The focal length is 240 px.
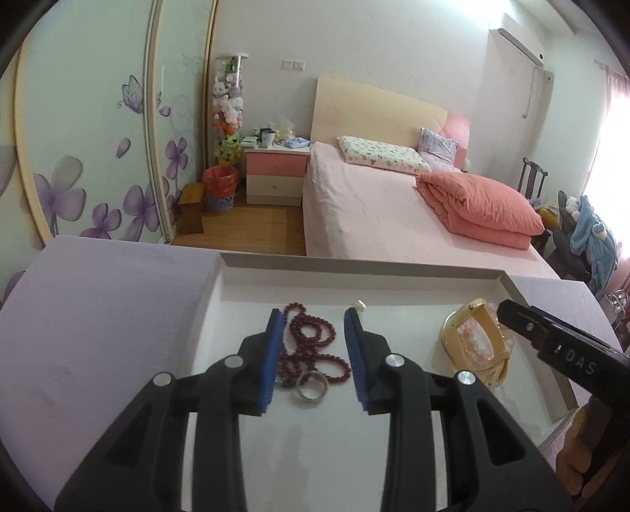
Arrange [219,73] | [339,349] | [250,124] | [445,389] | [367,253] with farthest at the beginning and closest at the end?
[250,124] → [219,73] → [367,253] → [339,349] → [445,389]

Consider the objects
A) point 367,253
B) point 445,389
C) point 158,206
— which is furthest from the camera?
point 158,206

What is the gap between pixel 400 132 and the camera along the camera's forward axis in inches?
69.56

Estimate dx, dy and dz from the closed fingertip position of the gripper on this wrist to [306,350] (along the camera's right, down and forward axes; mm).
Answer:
(-5, 33, 35)

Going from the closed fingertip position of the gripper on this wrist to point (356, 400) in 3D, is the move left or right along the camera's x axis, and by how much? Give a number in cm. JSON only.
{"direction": "right", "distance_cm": 2.9}

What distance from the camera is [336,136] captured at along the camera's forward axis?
1775mm

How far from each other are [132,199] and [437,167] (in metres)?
2.037

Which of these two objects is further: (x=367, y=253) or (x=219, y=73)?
(x=219, y=73)

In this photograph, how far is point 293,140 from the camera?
65.65 inches

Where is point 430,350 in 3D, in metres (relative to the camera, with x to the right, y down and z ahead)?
(0.099, 0.080, 0.180)

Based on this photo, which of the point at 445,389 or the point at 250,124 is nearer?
the point at 445,389

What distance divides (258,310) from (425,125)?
2.196m

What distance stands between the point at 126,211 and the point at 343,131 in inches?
64.10

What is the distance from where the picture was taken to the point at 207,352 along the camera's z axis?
0.499 feet

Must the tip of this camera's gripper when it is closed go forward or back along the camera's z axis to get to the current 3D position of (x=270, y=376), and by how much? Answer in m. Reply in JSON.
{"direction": "back", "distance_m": 0.057}

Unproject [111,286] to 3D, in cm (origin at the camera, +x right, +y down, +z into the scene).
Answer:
(-20.5, 3.0, 18.0)

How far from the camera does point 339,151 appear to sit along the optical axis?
1.694 meters

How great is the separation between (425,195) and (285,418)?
139.4cm

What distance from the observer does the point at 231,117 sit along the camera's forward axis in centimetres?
150.1

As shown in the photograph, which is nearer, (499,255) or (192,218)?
(499,255)

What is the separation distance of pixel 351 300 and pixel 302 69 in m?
1.967

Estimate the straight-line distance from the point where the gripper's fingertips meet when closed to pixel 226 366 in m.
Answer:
0.067

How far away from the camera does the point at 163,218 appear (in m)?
1.238

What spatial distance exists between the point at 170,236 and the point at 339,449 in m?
1.551

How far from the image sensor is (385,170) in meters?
1.527

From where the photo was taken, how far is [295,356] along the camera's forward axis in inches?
6.32

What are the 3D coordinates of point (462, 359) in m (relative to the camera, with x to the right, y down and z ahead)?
(0.119, 0.082, 0.155)
